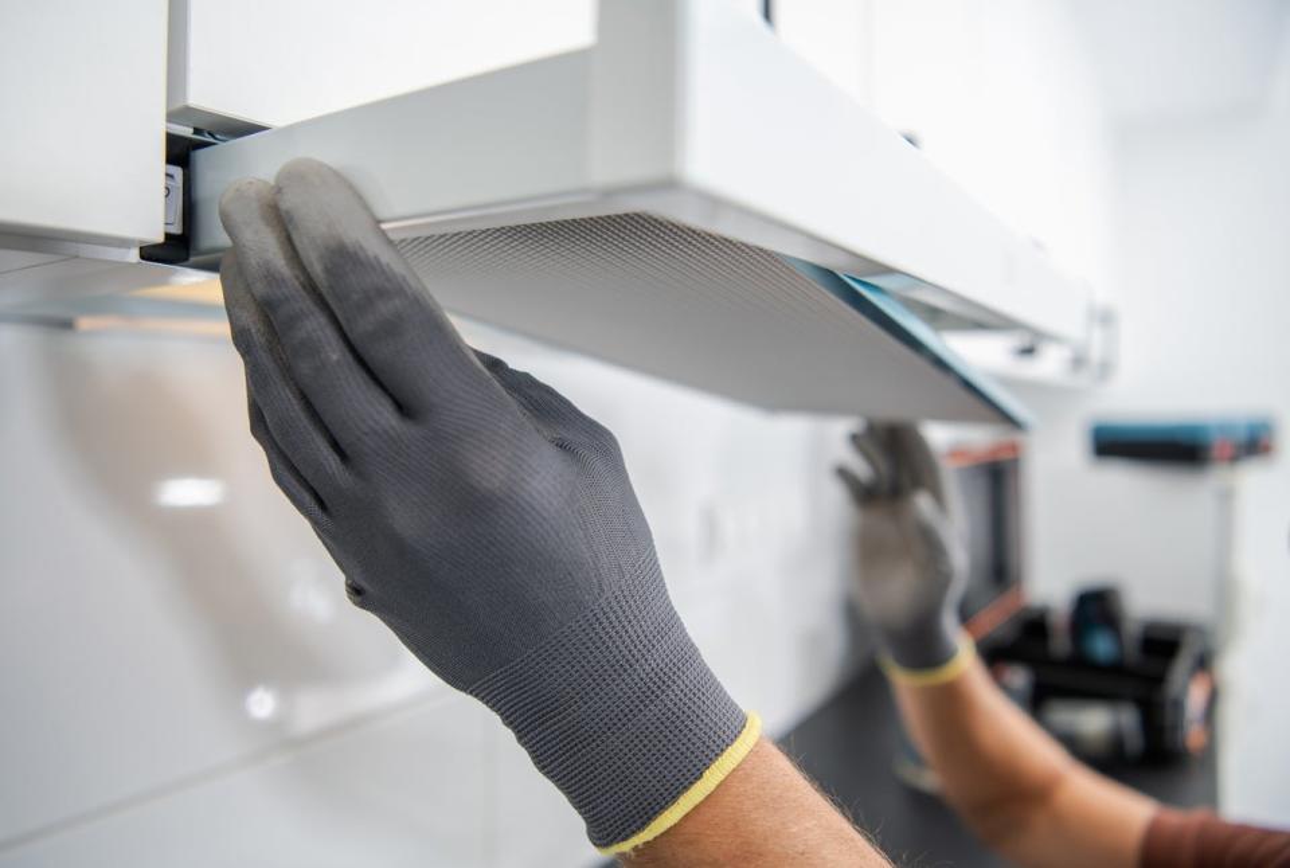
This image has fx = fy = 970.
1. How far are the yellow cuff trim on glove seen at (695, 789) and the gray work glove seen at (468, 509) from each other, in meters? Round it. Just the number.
0.13
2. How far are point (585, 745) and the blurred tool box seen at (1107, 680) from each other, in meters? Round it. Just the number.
1.01
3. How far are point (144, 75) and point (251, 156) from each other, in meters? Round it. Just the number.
0.03
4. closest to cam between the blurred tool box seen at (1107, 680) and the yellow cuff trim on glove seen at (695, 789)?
yellow cuff trim on glove
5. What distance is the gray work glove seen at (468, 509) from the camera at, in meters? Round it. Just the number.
0.28
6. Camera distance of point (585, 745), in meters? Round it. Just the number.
0.33
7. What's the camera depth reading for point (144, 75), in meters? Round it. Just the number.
0.27
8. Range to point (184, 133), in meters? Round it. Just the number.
0.30
